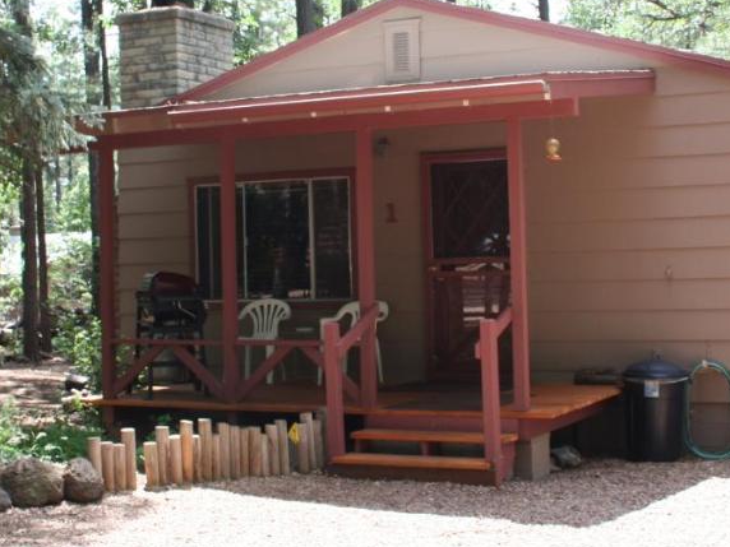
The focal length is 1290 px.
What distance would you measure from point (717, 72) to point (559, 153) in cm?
138

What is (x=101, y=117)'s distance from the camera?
940cm

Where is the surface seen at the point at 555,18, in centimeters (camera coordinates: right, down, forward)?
(402, -538, 2692)

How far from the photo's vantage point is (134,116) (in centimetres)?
992

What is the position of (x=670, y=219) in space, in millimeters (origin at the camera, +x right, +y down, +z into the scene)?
(2249, -395, 9454)

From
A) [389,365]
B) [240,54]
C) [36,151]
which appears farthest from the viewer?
[240,54]

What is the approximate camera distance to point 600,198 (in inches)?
382

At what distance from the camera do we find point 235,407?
963 centimetres

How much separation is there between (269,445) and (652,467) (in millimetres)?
2624

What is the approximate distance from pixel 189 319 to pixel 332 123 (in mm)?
2432

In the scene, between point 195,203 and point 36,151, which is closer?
point 36,151

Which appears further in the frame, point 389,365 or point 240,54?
point 240,54

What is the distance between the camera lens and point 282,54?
35.7ft

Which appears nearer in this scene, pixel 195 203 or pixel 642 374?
pixel 642 374

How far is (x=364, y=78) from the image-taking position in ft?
34.7

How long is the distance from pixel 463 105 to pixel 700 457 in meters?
3.16

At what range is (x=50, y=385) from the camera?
53.4 feet

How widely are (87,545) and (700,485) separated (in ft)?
12.4

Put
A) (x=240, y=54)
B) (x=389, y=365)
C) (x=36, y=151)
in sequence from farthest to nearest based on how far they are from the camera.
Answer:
(x=240, y=54), (x=389, y=365), (x=36, y=151)

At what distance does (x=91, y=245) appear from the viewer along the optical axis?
22.6 m

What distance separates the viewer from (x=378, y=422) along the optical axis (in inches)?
348

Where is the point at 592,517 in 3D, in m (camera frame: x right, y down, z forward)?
(1.24, 1.32, 7.09)

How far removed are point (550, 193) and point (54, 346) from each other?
496 inches
